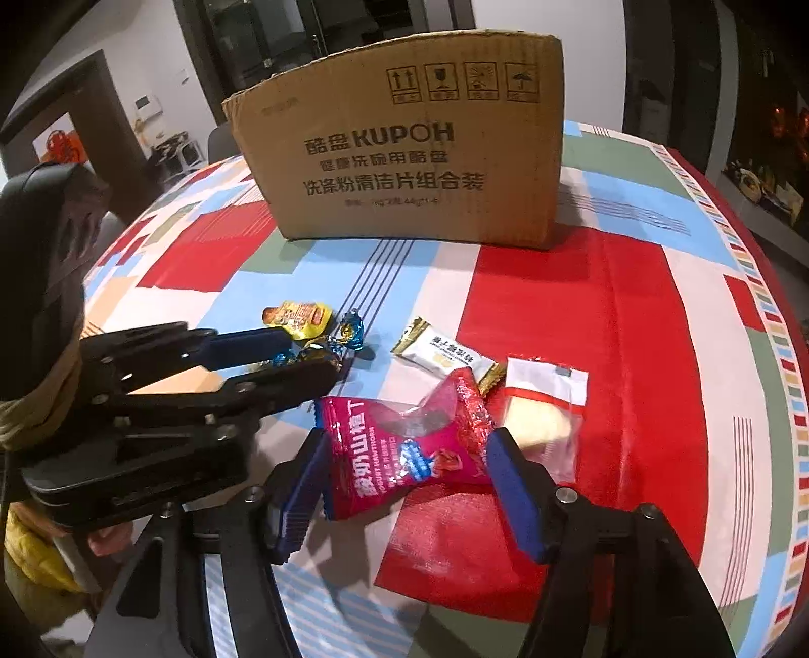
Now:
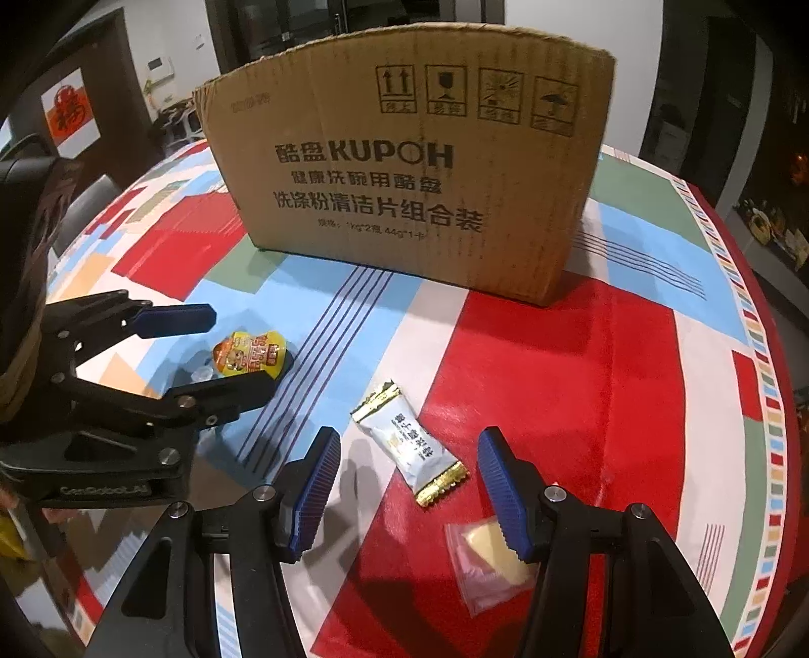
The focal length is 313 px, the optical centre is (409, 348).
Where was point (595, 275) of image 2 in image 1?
[587, 224]
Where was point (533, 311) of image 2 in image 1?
[538, 254]
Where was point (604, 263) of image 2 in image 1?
[594, 215]
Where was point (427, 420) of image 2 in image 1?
[462, 342]
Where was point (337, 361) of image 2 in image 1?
[376, 310]
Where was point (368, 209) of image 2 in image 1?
[389, 184]
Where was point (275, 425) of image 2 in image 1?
hidden
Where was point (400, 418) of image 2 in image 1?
[437, 339]
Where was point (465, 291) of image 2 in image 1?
[478, 246]
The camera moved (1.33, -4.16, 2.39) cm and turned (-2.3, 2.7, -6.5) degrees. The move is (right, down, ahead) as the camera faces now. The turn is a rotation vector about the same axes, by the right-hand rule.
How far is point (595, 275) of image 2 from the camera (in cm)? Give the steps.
In image 1: (587, 224)
Lens distortion: too large to triangulate
Depth by eye ~ 19.4 cm
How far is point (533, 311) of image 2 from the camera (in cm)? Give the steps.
In image 1: (538, 254)
Lens distortion: too large to triangulate
Depth by eye ~ 17.9 cm
